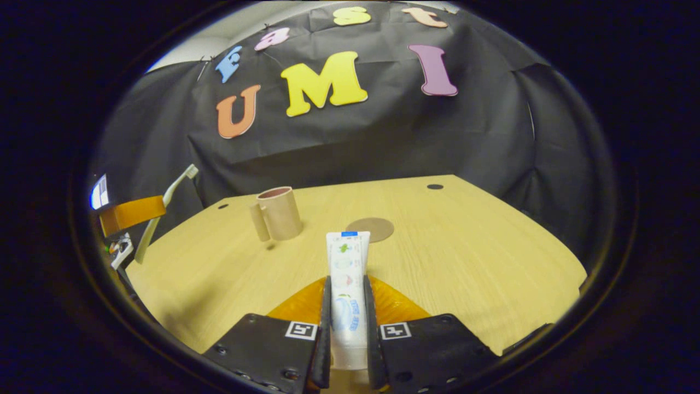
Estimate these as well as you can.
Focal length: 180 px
Q1. Depth difference? the point at 220,136 vs. the point at 260,298. (Unit: millimeters) Just the number.
A1. 554

Q2. The toothpaste tube located at 346,285 closer than the point at 303,322? Answer yes or no.
A2. no

Q3. How much farther than the point at 222,279 is the point at 356,138 from the camera (millimeters)? Just the number.
A3. 431

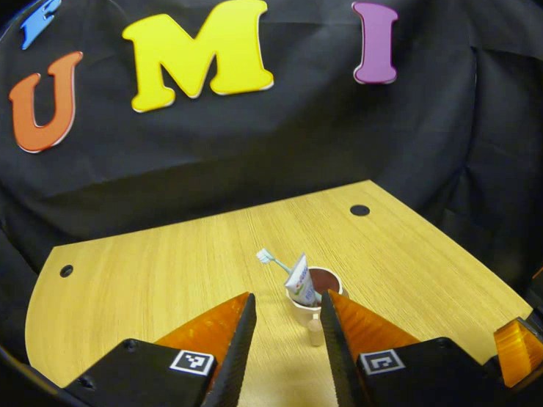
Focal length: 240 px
Q4. Depth difference? the point at 433,169 vs. the point at 393,252. (Unit: millimeters) Just the number.
A4. 264

Q5. The point at 285,371 closer than the desktop located at 154,277? Answer yes or no.
A5. yes

Q6. How much farther than the point at 282,325 is the point at 428,194 from the camera (millimeters)? Just the number.
A6. 400

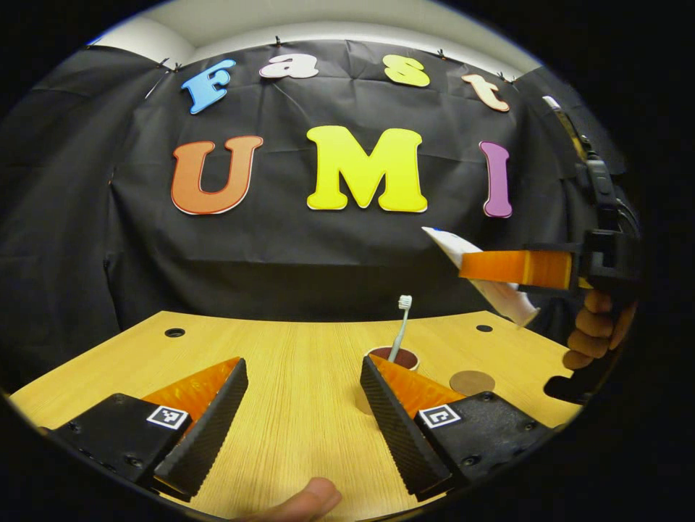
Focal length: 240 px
Q7. Depth difference? the coaster located at 472,381 vs. the desk located at 296,406. (Unit: millimeters) Just the number.
A7. 57

Q8. The point at 347,270 closer than the point at 342,439? Answer yes or no.
A8. no

Q9. How much farther than the point at 224,428 is the point at 411,212 from the camera (millimeters)? Just the number.
A9. 563

